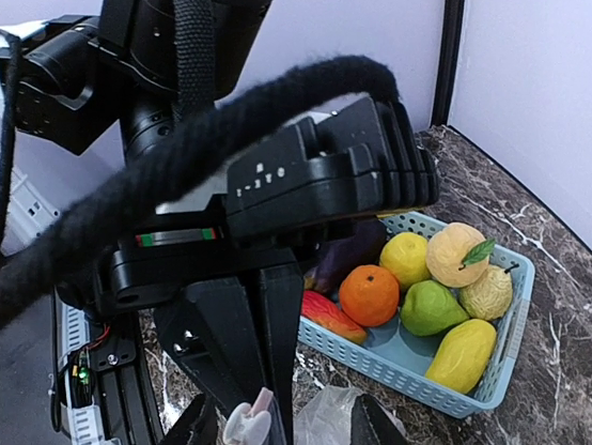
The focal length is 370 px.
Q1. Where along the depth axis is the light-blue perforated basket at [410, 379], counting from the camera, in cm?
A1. 33

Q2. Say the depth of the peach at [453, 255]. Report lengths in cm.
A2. 38

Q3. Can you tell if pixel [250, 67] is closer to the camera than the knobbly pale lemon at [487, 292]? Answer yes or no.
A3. No.

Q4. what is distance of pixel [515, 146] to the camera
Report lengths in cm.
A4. 63

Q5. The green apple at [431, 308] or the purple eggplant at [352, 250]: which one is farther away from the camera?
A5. purple eggplant

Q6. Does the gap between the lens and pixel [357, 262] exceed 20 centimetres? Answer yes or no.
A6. Yes.

